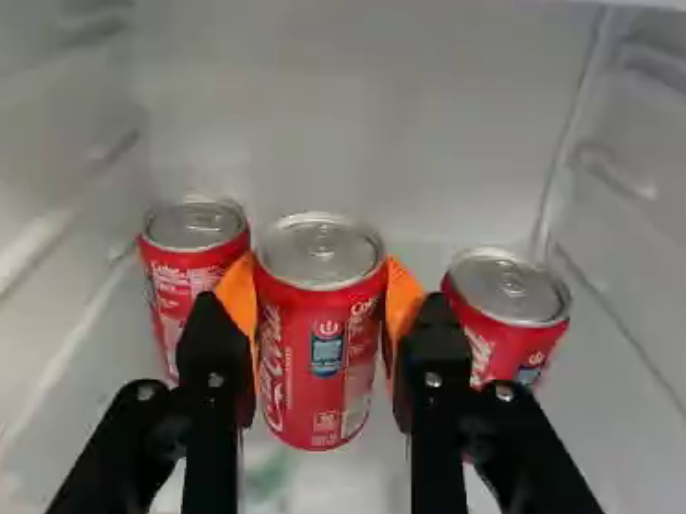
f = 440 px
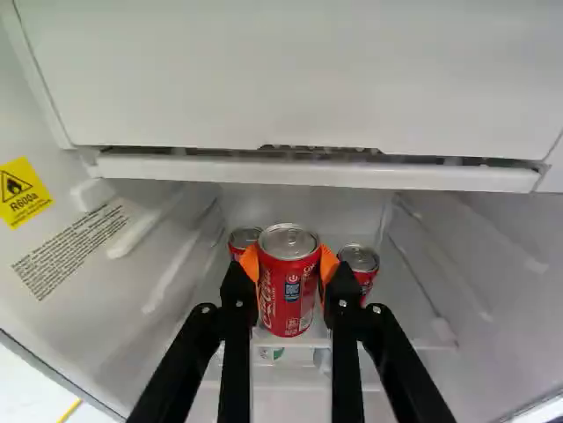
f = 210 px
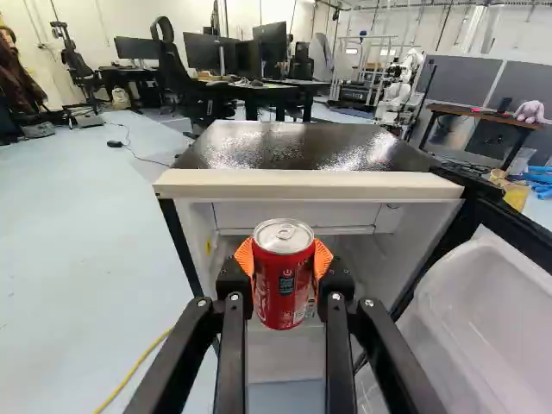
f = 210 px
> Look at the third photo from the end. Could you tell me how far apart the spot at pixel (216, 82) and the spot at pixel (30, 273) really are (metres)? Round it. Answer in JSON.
{"answer_m": 0.20}
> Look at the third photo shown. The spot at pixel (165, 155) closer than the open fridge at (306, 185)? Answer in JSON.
{"answer": false}
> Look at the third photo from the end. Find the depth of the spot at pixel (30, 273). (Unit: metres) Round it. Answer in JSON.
{"answer_m": 0.24}
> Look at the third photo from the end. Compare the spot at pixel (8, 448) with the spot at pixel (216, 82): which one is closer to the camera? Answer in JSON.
{"answer": "spot at pixel (8, 448)"}
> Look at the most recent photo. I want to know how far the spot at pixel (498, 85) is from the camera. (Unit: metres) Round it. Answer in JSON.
{"answer_m": 2.19}
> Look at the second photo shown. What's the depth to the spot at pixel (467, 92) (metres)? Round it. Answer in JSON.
{"answer_m": 0.12}
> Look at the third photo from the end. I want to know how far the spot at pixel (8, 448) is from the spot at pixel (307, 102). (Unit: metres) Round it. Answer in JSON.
{"answer_m": 0.30}
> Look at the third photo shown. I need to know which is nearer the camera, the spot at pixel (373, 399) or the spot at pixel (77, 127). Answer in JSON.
{"answer": "spot at pixel (373, 399)"}
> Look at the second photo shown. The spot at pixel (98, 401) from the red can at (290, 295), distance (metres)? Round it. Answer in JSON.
{"answer_m": 0.23}
